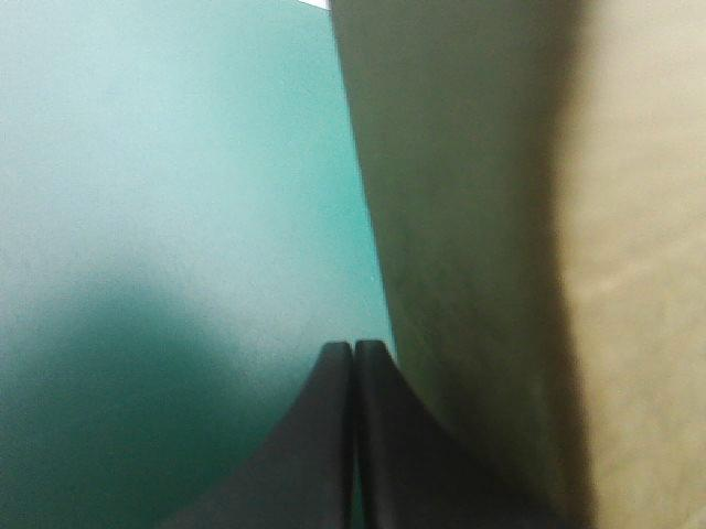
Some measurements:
How far away from the viewer does the spot at (467, 462) sit, in mm?
72 mm.
Tell me how far into the scene the spot at (238, 476) sits, measured from the camera. Report lengths in mm.
70 mm.
Say whether the spot at (444, 462) sits closer to the lens than the spot at (350, 454) does. Answer yes or no.
Yes.
Distance of the spot at (414, 509) relative to the spot at (444, 462), in mm?
12 mm.
please estimate depth for the spot at (417, 486)
Report lengths in mm.
66 mm.
Tell me the distance between the spot at (467, 462) and the spot at (238, 476). Report lengths in mm.
30 mm.
